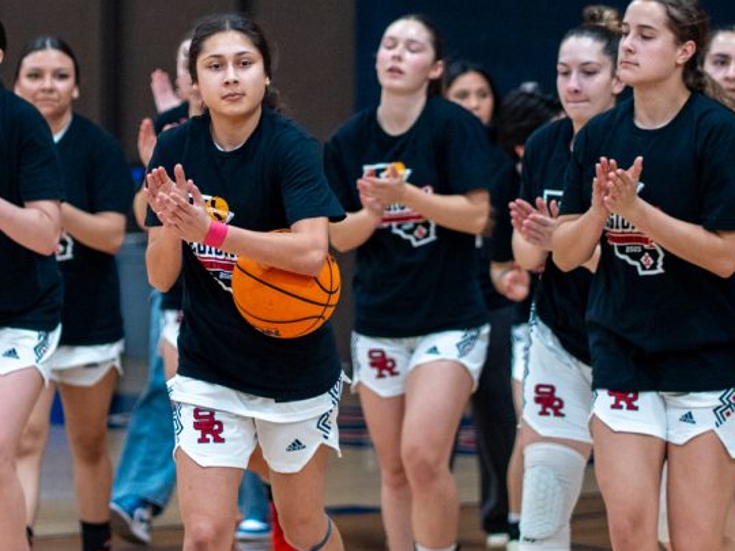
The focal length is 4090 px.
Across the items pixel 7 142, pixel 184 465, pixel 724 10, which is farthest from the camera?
pixel 724 10

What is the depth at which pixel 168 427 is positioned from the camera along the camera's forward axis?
16.1 meters

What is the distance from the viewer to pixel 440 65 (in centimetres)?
1333

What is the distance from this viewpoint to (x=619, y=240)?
10.2 meters

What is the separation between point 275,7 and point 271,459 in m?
20.2

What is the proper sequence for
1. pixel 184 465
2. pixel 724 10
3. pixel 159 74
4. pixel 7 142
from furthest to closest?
pixel 724 10
pixel 159 74
pixel 7 142
pixel 184 465

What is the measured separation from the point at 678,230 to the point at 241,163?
1096mm

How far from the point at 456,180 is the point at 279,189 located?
3045 millimetres

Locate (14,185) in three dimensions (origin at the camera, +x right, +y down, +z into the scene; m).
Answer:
(-1.06, -0.27, 12.21)

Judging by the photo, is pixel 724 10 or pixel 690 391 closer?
pixel 690 391

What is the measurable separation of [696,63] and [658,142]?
0.29m

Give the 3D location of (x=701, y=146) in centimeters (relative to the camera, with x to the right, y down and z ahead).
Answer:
(83, -32, 1016)

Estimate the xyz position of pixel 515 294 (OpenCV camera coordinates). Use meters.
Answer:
(0.52, 0.07, 14.34)

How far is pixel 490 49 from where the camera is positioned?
27.7 meters

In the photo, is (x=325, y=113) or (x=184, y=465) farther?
(x=325, y=113)

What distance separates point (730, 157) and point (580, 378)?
6.03ft

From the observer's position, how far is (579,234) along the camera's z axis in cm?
1008

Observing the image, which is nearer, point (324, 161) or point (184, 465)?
point (184, 465)

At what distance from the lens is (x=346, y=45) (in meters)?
29.6

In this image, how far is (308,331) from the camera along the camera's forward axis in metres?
9.94

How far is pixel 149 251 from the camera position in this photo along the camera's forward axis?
9.98 meters

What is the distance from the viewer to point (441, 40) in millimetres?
13480

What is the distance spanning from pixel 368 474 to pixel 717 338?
991 cm
